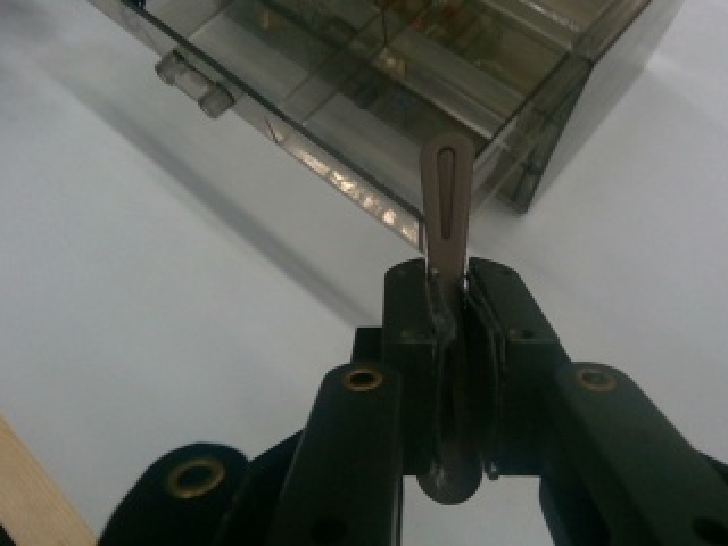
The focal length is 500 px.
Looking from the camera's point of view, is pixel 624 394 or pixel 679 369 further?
pixel 679 369

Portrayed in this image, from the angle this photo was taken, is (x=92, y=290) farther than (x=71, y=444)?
Yes

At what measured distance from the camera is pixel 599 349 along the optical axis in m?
0.222

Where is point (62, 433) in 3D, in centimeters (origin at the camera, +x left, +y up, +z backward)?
(13.4, -7.2, -23.2)

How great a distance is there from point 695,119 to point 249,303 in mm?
266

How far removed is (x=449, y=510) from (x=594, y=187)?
177mm

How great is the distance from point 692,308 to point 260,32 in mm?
286

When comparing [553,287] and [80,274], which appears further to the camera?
[80,274]

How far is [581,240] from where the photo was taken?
0.243m

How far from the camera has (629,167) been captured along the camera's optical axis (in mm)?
257

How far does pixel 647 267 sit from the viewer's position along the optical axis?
0.769 ft

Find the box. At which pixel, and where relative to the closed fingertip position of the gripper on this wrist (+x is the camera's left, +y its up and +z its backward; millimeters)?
(403, 69), offset (-2, 107, -133)

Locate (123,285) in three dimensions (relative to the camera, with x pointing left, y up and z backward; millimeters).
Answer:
(119, -6, -258)

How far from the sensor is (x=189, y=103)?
0.300 meters

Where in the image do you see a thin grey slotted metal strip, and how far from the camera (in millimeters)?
(447,199), 95 millimeters

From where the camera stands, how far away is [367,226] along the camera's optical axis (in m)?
0.259

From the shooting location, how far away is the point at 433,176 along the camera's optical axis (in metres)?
0.094

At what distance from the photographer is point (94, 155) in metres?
0.290
